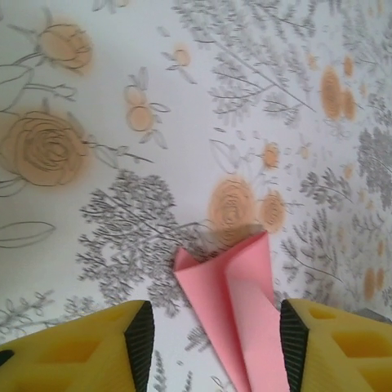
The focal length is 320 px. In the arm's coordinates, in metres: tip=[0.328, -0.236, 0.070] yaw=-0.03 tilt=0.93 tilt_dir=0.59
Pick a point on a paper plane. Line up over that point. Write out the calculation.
Paper plane: pixel (233, 302)
Going straight down, the gripper lands at: (114, 282)
Offset right in the image ≈ 0.063 m
Offset up in the image ≈ -0.020 m
Image right, in the arm's axes = (cos(yaw), sin(yaw)) = (cos(-0.03), sin(-0.03)) = (1.000, -0.030)
Image up, in the arm's axes = (-sin(yaw), cos(yaw)) = (0.030, 1.000)
Move = offset right × image right + offset up × image up = 0.063 × (1.000, -0.030) + (-0.020) × (0.030, 1.000) = (0.062, -0.022) m
Target = tip + move = (0.328, -0.236) + (0.062, -0.022) = (0.390, -0.258) m
Distance to move = √(0.062² + (-0.022)²) = 0.066 m
Lined up before moving (within 0.02 m)? 0.066 ≥ 0.02, so no
